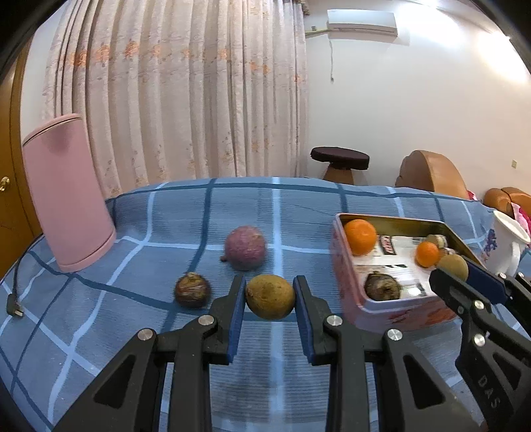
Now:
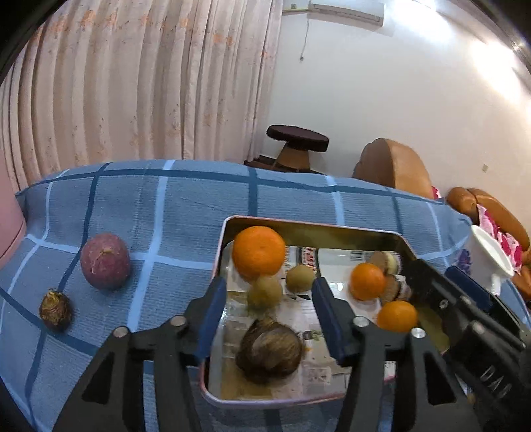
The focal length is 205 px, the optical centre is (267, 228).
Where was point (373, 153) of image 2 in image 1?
[411, 166]
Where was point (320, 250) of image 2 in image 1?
[393, 237]
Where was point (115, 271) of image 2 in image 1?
[262, 252]
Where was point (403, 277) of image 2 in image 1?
[450, 249]
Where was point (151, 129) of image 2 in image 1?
[206, 156]
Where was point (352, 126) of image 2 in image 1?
[388, 142]
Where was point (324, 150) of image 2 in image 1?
[366, 167]
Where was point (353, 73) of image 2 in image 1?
[381, 89]
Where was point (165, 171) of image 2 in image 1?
[275, 185]
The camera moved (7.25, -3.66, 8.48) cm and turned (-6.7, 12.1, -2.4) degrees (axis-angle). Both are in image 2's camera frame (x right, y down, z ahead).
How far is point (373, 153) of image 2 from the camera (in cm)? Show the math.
Match in image 1: (411, 166)
Lens distortion: too large to triangulate
Estimated depth ≈ 139.1 cm
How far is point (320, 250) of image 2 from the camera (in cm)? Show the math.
Match in image 1: (393, 237)
Lens distortion: too large to triangulate
Estimated depth ≈ 21.9 cm
